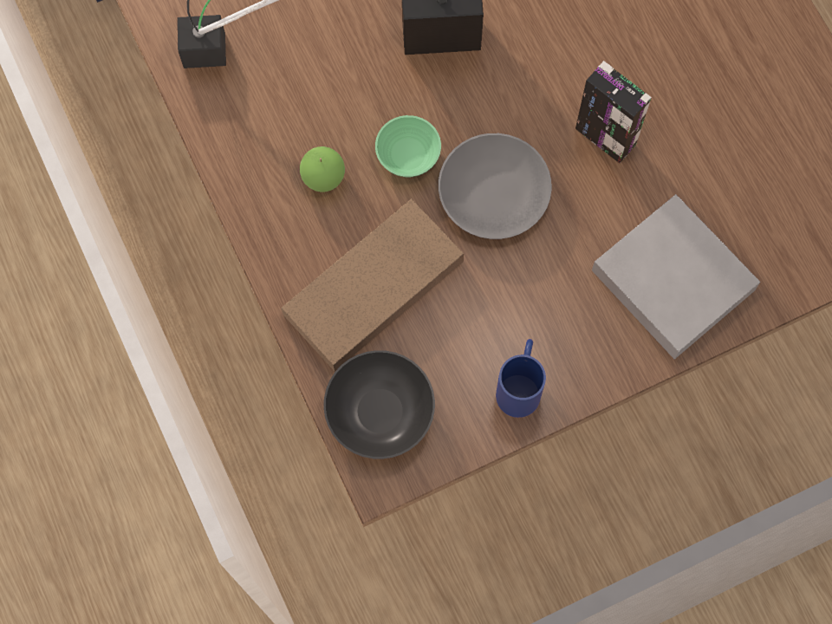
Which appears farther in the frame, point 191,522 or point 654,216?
point 191,522

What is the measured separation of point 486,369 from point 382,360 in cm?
15.6

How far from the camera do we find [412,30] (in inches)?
94.97

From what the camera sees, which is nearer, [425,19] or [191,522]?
[425,19]

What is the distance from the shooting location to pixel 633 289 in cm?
233.3

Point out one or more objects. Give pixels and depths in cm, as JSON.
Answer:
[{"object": "box", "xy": [675, 276], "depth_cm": 233.8}]

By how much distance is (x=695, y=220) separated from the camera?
2.363 metres

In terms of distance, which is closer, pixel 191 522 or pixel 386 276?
pixel 386 276

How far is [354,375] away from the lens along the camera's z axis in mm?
2321

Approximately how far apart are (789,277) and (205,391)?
4.203 ft

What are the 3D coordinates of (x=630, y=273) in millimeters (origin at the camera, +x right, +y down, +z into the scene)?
(317, -57, 2340)

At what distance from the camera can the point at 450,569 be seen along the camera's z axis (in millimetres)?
3071

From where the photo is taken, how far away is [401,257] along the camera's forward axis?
92.65 inches

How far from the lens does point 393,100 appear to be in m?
2.469

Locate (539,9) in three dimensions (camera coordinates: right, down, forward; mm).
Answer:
(196, -479, 2513)

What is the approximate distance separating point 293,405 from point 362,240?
87.3 cm

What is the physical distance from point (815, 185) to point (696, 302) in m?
0.287

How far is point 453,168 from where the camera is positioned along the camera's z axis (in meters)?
2.416
